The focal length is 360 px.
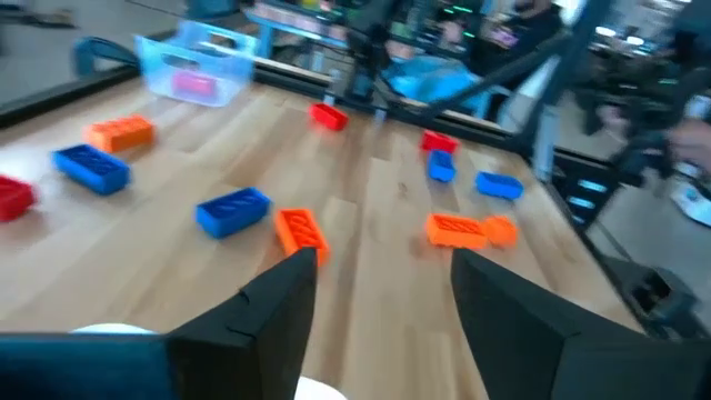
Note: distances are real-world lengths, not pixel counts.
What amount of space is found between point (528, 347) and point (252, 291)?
0.184 feet

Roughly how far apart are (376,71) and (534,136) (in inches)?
14.04

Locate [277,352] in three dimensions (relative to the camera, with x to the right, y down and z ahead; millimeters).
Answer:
(-15, 27, 66)

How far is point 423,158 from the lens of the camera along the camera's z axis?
617 mm

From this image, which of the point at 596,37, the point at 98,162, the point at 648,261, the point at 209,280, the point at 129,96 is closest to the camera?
the point at 209,280

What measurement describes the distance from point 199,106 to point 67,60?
2.967 metres

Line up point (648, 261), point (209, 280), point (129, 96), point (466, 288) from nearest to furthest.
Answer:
1. point (466, 288)
2. point (209, 280)
3. point (129, 96)
4. point (648, 261)

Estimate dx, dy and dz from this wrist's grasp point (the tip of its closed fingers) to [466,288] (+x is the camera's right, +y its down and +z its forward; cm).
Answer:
(1.9, 0.4, -1.3)

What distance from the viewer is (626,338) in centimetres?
6.0

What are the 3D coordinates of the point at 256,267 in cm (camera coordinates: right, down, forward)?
(-9.1, 5.7, 32.1)

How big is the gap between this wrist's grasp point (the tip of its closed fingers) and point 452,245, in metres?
0.327

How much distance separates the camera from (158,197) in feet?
1.193

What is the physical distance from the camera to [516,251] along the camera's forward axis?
0.448 meters

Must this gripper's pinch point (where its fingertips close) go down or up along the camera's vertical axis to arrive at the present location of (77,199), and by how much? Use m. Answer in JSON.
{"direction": "up", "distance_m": 0.023}

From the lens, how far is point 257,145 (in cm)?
50.9

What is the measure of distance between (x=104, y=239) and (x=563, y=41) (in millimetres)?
783

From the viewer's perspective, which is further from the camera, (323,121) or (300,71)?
(300,71)

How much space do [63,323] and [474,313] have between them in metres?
0.273

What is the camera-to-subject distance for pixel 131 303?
0.261 metres

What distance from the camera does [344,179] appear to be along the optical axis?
0.490 m

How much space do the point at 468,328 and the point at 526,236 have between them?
1.440 ft

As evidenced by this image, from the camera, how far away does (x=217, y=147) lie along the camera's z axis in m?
0.475

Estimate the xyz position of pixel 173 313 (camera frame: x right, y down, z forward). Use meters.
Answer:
(-0.135, 0.081, 0.262)

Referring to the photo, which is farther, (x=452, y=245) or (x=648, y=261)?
(x=648, y=261)

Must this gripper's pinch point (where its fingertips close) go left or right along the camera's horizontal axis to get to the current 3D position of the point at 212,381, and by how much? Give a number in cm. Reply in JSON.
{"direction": "left", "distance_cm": 2.7}

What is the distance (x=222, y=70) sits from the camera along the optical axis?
55.1 cm

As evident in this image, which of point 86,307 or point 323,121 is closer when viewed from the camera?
point 86,307
